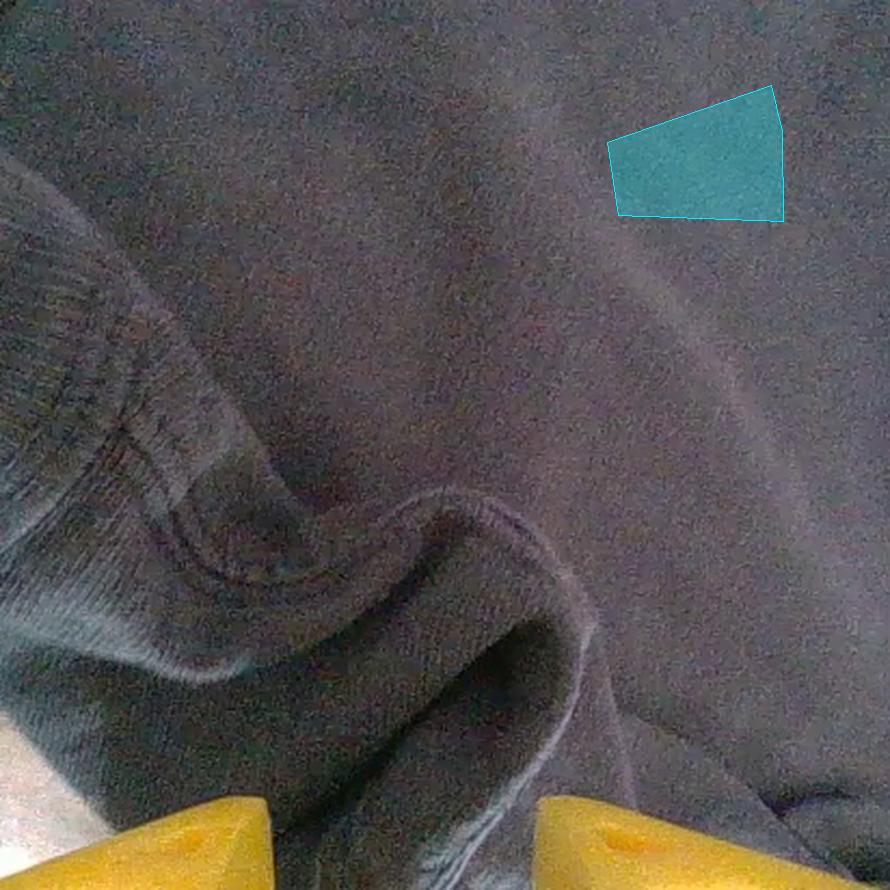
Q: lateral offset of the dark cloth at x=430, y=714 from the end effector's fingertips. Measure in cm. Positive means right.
0.4
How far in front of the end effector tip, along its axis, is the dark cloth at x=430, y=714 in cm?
2.4
